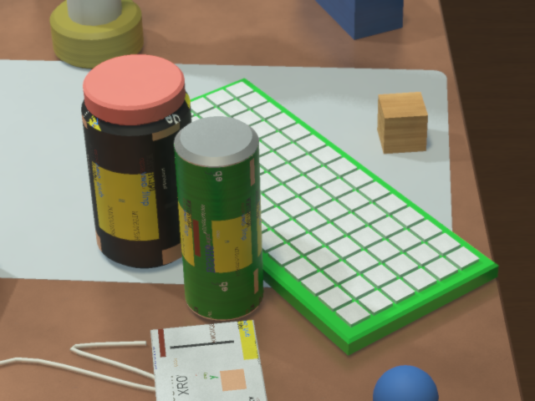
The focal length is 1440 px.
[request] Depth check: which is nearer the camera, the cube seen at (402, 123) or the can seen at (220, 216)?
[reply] the can
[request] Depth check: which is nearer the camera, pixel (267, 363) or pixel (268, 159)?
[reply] pixel (267, 363)
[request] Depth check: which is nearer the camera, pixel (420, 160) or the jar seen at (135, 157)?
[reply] the jar seen at (135, 157)
